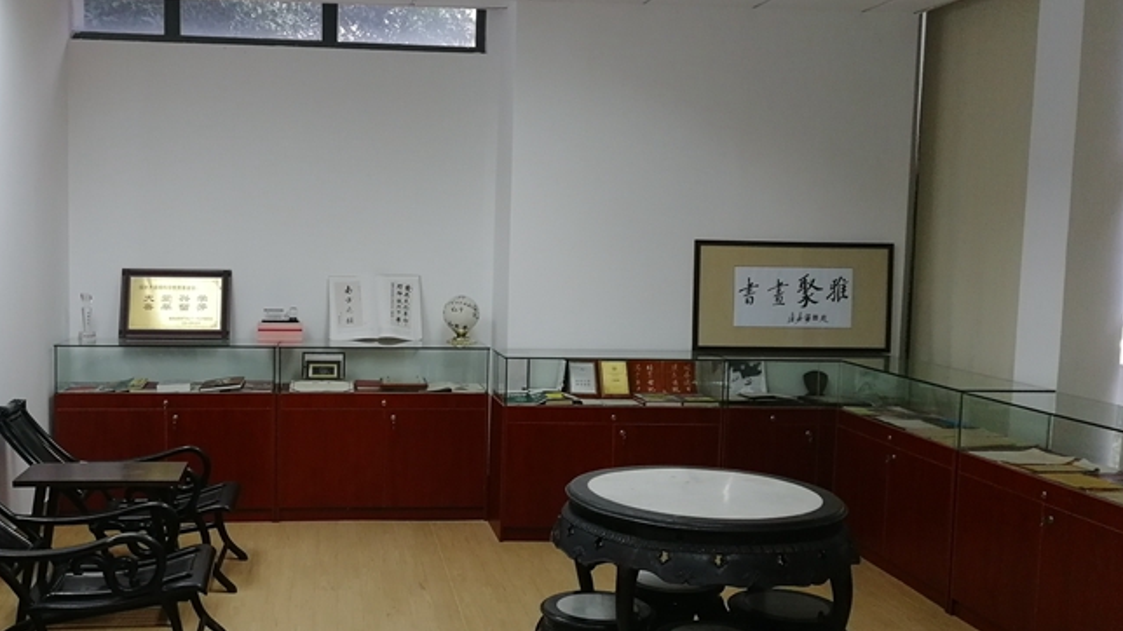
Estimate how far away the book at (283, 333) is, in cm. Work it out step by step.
Opposite edges: (256, 333), (303, 334)
Real span ~ 25.3 cm
Apparent span = sqrt((303 - 256)**2 + (334 - 333)**2) = 47 px
Focal length ~ 1090 px
Depth = focal length * real span / apparent span = 1090 * 25.3 / 47 = 586.7 cm
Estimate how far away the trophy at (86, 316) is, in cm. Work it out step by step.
Opposite edges: (87, 293), (87, 344)
Real span ~ 26.9 cm
Apparent span = 344 - 293 = 51 px
Depth = focal length * real span / apparent span = 1090 * 26.9 / 51 = 574.9 cm
